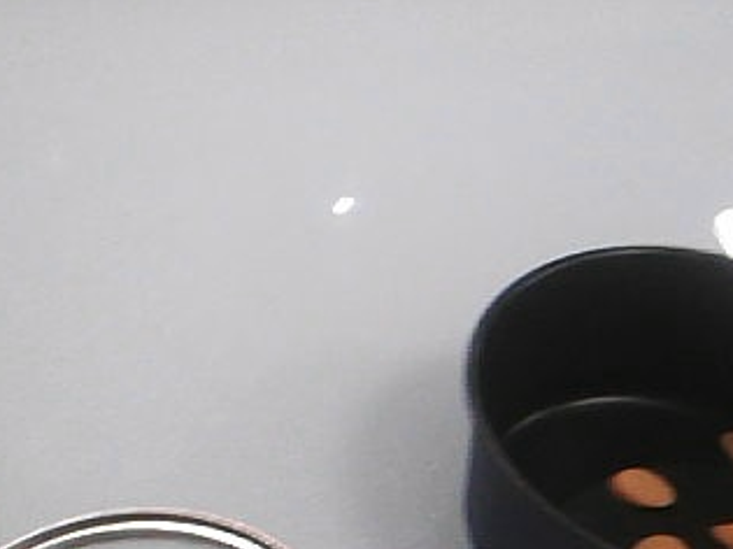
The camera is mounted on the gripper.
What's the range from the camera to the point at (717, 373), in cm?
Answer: 48.4
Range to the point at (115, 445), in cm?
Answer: 49.1
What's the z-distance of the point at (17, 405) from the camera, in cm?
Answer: 50.7
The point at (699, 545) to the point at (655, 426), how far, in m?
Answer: 0.065
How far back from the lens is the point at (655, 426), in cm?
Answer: 50.1
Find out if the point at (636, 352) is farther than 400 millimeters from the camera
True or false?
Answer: true
